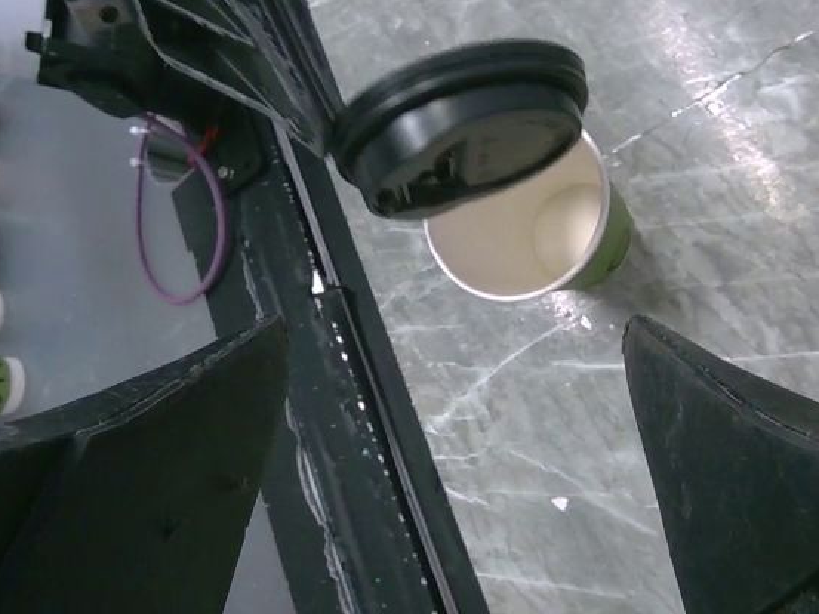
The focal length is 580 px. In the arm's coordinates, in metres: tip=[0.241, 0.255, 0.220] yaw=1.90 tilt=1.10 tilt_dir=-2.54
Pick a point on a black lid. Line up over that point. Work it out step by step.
Black lid: pixel (468, 122)
Where the gripper would land: (643, 340)
Gap right in the picture ≈ 0.002 m
Gap up in the picture ≈ 0.056 m
Picture right, in the arm's axes = (cos(yaw), sin(yaw)) = (cos(1.90), sin(1.90)) = (-0.323, 0.946)
Picture up, in the arm's axes = (-sin(yaw), cos(yaw)) = (-0.946, -0.323)
Move = gap right × picture right + gap up × picture up = 0.002 × (-0.323, 0.946) + 0.056 × (-0.946, -0.323) = (-0.054, -0.016) m
Goal = tip + move = (0.241, 0.255) + (-0.054, -0.016) = (0.187, 0.239) m
Distance to move = √((-0.054)² + (-0.016)²) = 0.056 m
Lined up before the move (within 0.02 m)? 0.056 ≥ 0.02, so no
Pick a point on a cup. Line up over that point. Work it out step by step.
Cup: pixel (553, 233)
Where the gripper would land: (643, 340)
Gap right in the picture ≈ -0.052 m
Gap up in the picture ≈ 0.066 m
Picture right, in the arm's axes = (cos(yaw), sin(yaw)) = (cos(1.90), sin(1.90)) = (-0.323, 0.946)
Picture up, in the arm's axes = (-sin(yaw), cos(yaw)) = (-0.946, -0.323)
Move = gap right × picture right + gap up × picture up = -0.052 × (-0.323, 0.946) + 0.066 × (-0.946, -0.323) = (-0.046, -0.071) m
Goal = tip + move = (0.241, 0.255) + (-0.046, -0.071) = (0.195, 0.184) m
Distance to move = √((-0.046)² + (-0.071)²) = 0.085 m
Lined up before the move (within 0.02 m)? 0.085 ≥ 0.02, so no
